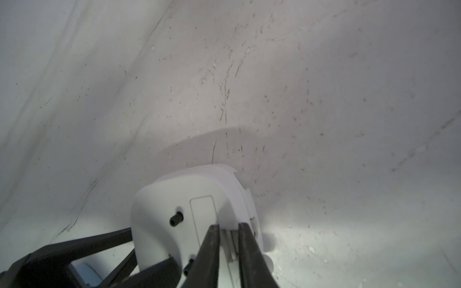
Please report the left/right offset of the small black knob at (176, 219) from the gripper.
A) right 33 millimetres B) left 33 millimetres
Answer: B
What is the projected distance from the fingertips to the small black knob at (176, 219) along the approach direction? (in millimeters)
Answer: 9 millimetres
